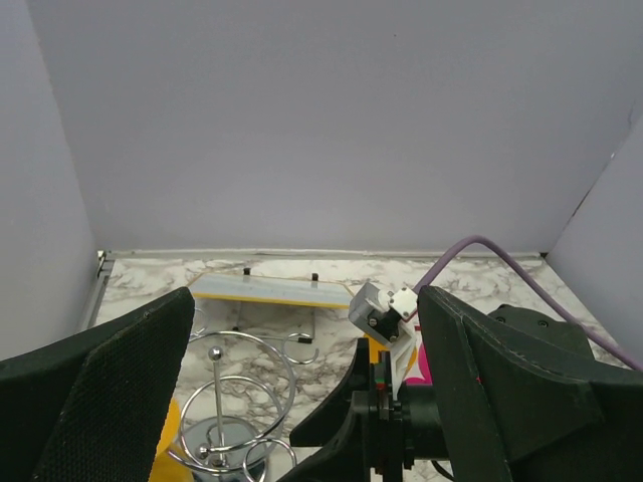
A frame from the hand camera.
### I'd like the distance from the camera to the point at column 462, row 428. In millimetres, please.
104mm

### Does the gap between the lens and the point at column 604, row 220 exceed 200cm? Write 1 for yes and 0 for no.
0

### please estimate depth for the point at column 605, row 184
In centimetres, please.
97.4cm

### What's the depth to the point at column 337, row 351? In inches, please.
29.5in

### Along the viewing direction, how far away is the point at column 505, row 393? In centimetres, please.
8.0cm

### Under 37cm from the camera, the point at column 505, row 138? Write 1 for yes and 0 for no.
0

